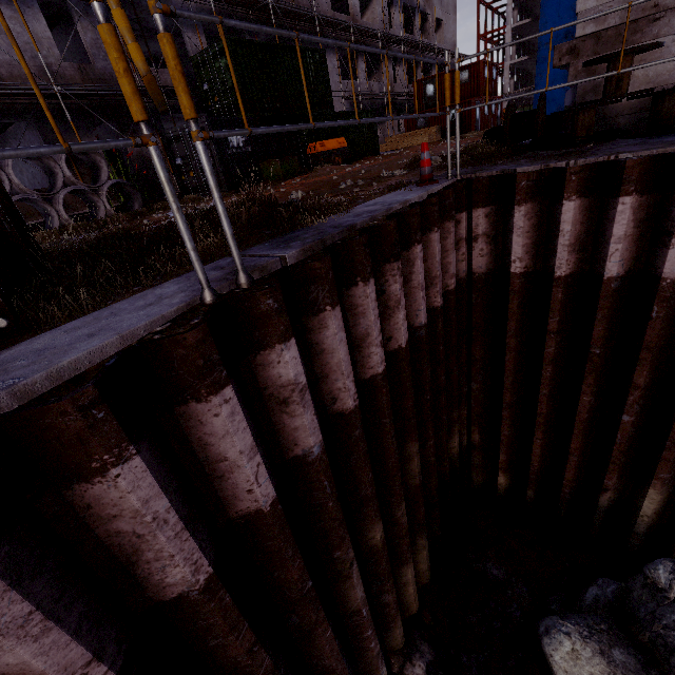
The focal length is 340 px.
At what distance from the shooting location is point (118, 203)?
15.0m

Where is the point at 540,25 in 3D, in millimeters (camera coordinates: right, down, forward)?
(26018, -39939, 43250)

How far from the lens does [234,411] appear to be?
178cm

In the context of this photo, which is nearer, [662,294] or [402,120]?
[662,294]

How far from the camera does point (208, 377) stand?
162 cm

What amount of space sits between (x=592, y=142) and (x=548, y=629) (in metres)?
6.40

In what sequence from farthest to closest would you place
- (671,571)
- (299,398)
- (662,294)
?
(671,571), (662,294), (299,398)

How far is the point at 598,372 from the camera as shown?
458 centimetres

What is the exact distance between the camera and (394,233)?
115 inches

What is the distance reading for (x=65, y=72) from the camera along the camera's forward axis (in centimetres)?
1295

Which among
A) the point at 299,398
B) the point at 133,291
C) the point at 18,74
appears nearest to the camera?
the point at 299,398

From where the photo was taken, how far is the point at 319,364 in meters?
2.51

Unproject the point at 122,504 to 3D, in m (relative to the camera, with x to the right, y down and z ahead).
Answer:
(-0.90, 0.70, 1.41)

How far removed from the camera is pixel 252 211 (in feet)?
13.2

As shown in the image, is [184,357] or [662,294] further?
[662,294]

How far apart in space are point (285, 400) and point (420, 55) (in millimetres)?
45216

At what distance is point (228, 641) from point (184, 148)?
49.7 feet

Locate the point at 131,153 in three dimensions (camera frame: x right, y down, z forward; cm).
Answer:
(-888, -793, 1454)

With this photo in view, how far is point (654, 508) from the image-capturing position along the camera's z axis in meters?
5.05

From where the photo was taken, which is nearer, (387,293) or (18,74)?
(387,293)

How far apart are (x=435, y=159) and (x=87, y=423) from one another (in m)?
6.96

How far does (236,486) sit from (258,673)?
1415mm

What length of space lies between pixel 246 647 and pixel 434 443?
3247 mm
